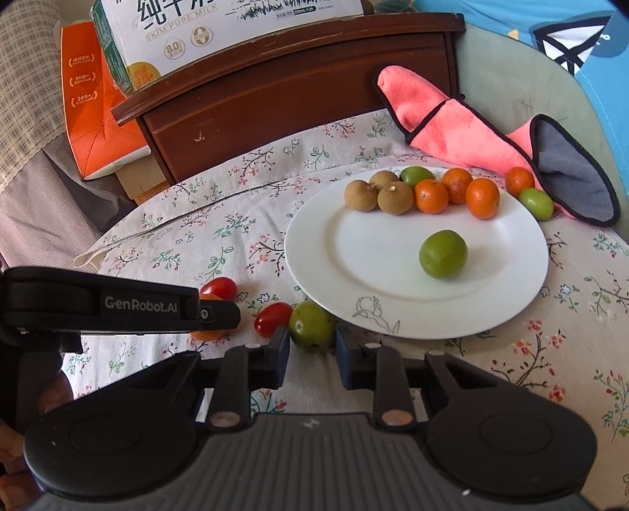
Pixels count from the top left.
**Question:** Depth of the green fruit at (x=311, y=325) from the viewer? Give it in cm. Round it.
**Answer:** Approximately 15cm.

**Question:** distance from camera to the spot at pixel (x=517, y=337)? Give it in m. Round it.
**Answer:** I'd say 0.14m.

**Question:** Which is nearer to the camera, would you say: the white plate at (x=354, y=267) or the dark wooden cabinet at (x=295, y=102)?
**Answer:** The white plate sits closer.

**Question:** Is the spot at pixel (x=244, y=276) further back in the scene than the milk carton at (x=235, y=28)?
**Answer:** No

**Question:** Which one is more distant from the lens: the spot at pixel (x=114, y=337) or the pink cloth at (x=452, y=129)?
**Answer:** The pink cloth at (x=452, y=129) is the more distant one.

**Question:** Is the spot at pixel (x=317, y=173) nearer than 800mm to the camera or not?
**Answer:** Yes

